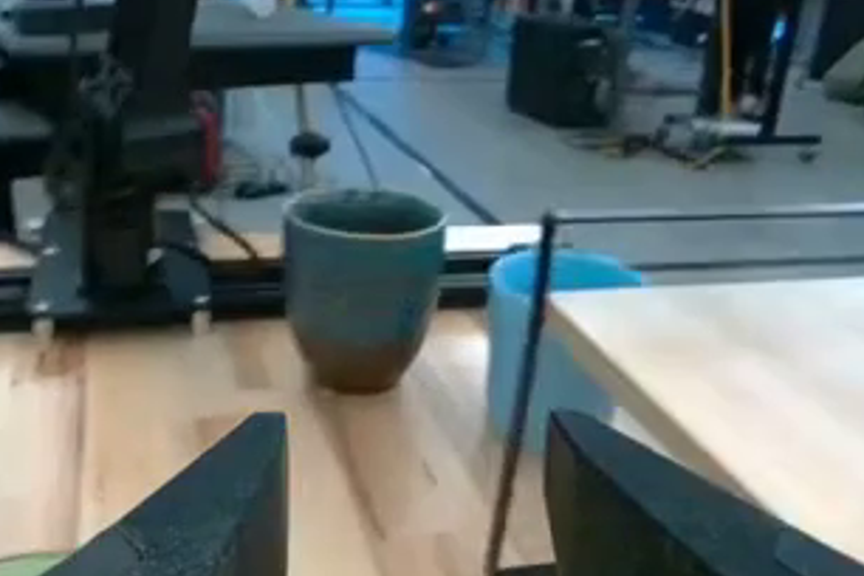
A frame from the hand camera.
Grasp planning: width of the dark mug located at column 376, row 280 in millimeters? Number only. 92
